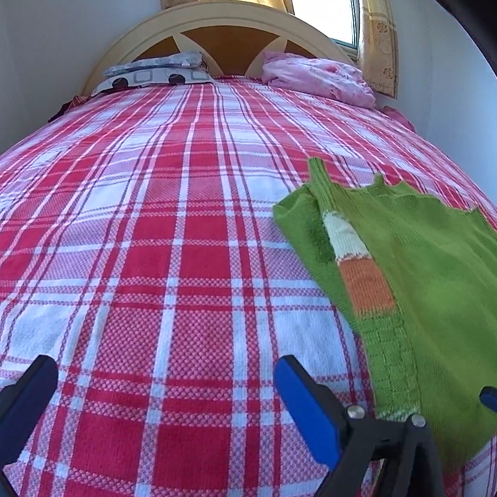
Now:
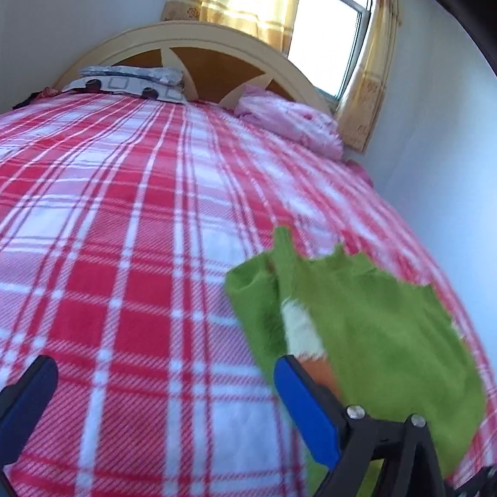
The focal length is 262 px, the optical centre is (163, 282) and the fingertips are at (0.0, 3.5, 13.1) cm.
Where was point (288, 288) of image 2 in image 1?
[326, 202]
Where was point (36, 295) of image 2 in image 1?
[106, 249]
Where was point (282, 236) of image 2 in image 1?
[315, 165]
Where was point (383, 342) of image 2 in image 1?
[433, 252]
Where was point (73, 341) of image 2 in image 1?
[143, 276]
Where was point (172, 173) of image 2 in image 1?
[211, 139]
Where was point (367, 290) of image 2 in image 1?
[411, 210]
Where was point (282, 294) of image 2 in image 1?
[321, 209]
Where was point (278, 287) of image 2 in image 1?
[318, 205]
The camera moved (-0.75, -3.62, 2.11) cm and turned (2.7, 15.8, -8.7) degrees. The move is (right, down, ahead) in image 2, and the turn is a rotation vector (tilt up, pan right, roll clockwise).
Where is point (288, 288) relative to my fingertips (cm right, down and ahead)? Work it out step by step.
Same point in image 1: (326, 202)
Lens distortion: too large to triangulate
Depth: about 16.0 cm
Right of the camera: about 8.3 cm
Down from the camera: about 0.4 cm
Offset = (right, down, depth) - fingertips = (8.3, 0.4, 16.0) - (0.0, 3.5, 13.1) = (8.3, -3.1, 2.9) cm
Is that point where the fingertips would close? no
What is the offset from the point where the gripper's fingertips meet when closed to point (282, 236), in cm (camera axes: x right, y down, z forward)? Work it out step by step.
Same point in image 1: (315, 165)
Lens distortion: too large to triangulate
Depth: about 19.8 cm
Right of the camera: about 9.8 cm
Down from the camera: about -3.8 cm
Offset = (right, down, depth) - fingertips = (9.8, -3.8, 19.8) - (0.0, 3.5, 13.1) = (9.8, -7.3, 6.7) cm
Is that point where the fingertips would close? no
